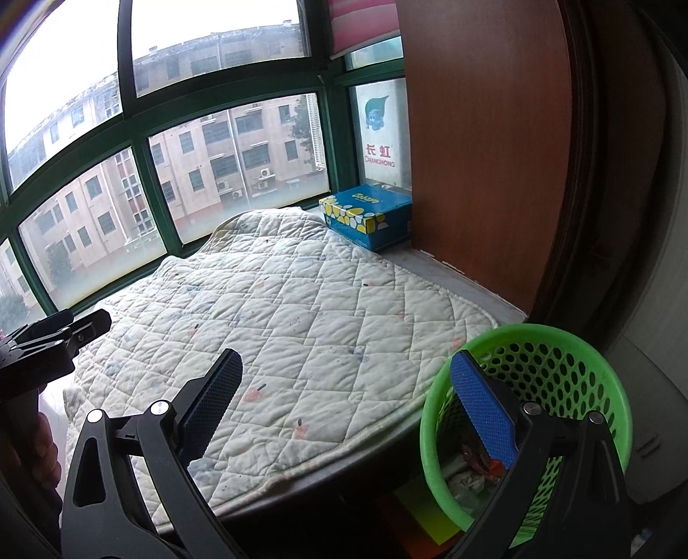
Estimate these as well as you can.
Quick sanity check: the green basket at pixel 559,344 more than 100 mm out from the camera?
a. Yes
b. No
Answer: a.
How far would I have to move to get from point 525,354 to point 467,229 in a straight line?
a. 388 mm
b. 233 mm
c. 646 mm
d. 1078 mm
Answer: b.
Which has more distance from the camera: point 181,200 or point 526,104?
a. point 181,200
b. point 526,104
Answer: a.
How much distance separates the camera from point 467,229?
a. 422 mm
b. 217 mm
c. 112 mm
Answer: a.
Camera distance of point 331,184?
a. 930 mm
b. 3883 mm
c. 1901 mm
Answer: a.
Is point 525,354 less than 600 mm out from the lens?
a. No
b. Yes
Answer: b.
